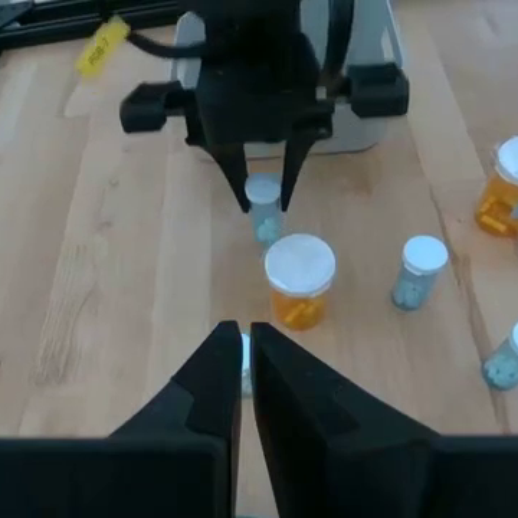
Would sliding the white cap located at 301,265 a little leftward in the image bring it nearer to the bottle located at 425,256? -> No
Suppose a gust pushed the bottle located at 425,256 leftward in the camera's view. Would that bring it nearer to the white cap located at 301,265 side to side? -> Yes
